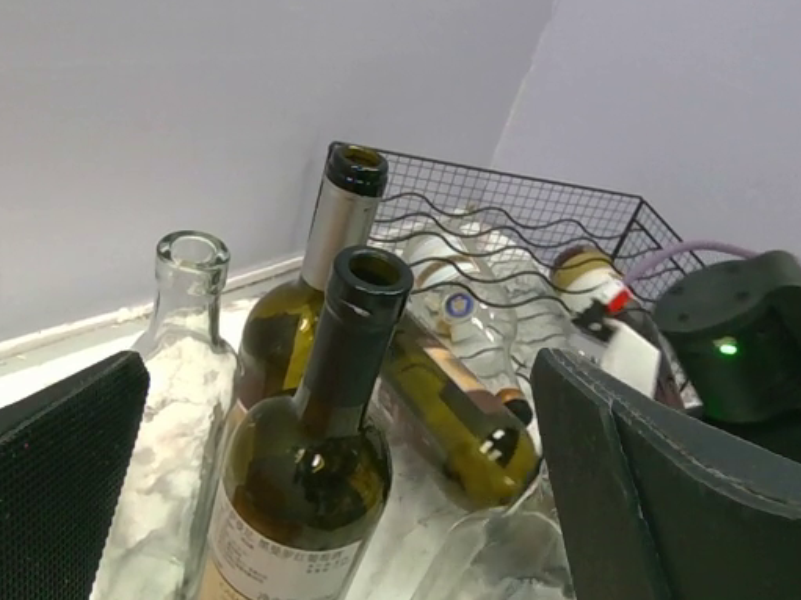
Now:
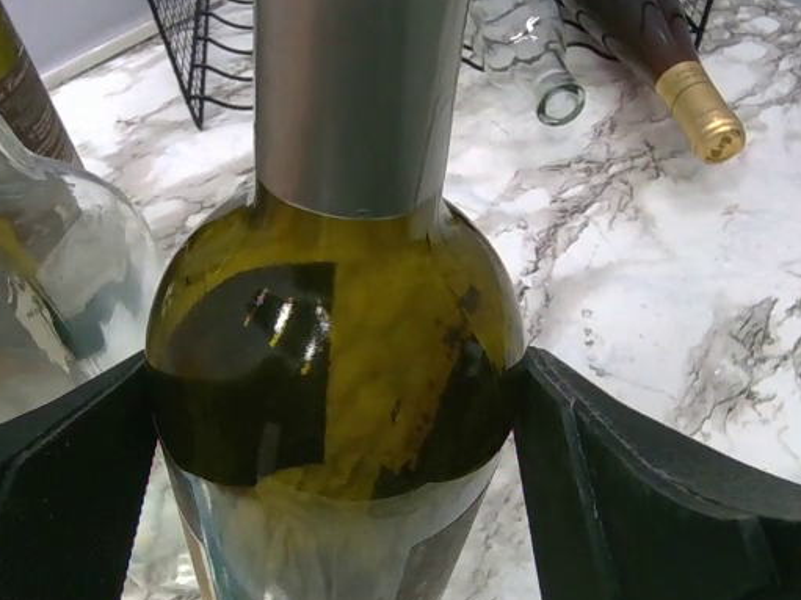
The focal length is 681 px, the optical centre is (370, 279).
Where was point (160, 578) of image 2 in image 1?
out of view
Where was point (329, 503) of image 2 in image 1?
out of view
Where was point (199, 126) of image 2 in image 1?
hidden
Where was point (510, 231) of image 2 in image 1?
hidden
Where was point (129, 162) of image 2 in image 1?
hidden
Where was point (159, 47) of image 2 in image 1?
hidden
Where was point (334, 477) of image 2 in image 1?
out of view
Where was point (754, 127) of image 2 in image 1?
hidden
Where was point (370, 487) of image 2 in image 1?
out of view
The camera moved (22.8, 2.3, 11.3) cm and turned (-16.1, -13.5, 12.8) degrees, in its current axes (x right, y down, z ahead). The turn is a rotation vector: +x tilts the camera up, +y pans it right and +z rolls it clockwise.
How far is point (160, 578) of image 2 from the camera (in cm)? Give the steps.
In image 1: out of view, so can't triangulate
Depth by eye ≈ 29.1 cm
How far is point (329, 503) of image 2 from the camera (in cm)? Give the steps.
In image 1: out of view, so can't triangulate
Depth by eye ≈ 10.7 cm
